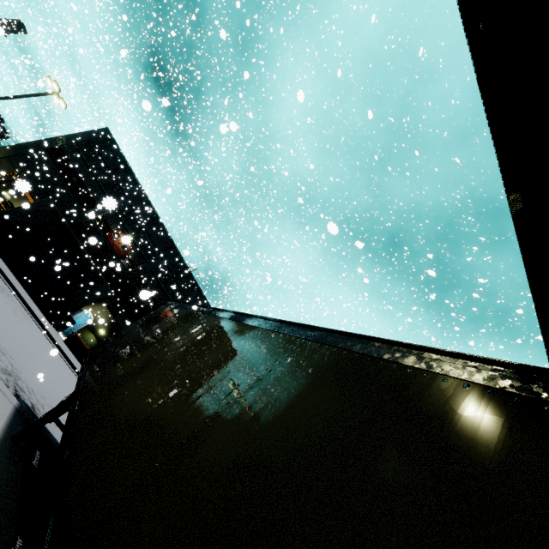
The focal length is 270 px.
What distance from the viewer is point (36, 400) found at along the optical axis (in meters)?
8.39

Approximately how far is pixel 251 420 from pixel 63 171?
1486 inches

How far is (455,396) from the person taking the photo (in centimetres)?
160

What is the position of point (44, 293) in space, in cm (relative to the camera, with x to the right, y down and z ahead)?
(-1846, 155, 2200)

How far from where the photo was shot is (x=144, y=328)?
726 centimetres

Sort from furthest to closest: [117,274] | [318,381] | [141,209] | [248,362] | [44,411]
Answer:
[141,209]
[117,274]
[44,411]
[248,362]
[318,381]

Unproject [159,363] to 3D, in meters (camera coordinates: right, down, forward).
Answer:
(-1.83, 1.41, 4.36)

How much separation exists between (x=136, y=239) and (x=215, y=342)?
3398 cm

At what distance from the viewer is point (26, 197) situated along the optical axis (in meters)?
27.7

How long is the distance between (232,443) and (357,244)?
13.5 feet

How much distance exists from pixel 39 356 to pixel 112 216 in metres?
23.6

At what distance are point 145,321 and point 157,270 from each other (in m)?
28.7

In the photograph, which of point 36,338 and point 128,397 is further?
point 36,338

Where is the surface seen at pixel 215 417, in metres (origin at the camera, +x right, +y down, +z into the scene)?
(-0.52, 1.27, 2.44)

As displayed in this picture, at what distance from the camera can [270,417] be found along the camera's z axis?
6.98 ft

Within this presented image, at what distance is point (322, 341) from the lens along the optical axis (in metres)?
2.75

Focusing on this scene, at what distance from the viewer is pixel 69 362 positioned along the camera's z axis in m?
18.8

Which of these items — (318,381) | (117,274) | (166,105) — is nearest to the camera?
(318,381)

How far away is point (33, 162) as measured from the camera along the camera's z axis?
28297 millimetres

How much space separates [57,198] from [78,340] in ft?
54.4

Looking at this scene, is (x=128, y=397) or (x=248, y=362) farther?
(x=128, y=397)

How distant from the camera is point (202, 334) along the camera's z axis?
4699 millimetres

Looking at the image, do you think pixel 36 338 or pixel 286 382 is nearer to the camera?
pixel 286 382
